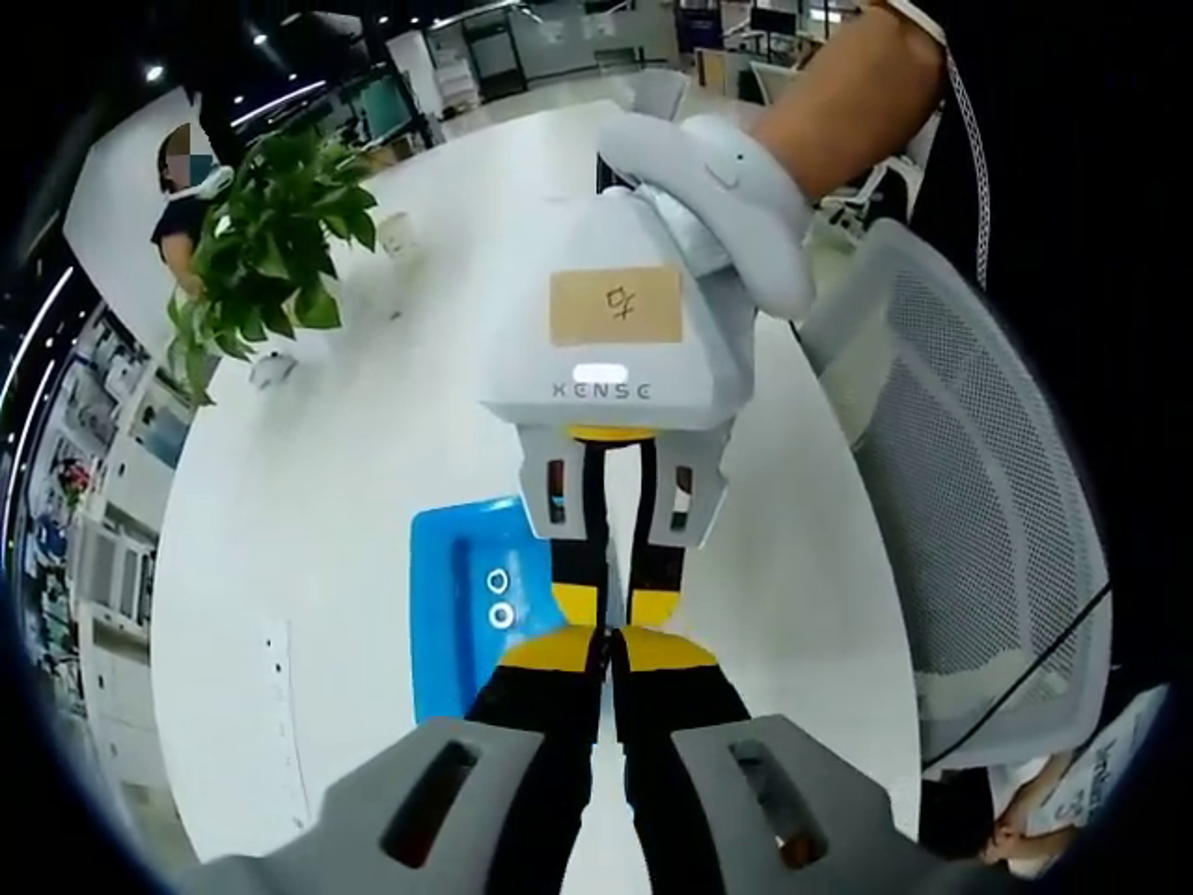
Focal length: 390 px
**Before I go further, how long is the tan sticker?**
25 millimeters

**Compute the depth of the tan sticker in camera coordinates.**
71 millimeters

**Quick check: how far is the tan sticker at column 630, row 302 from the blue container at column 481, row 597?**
273 millimeters

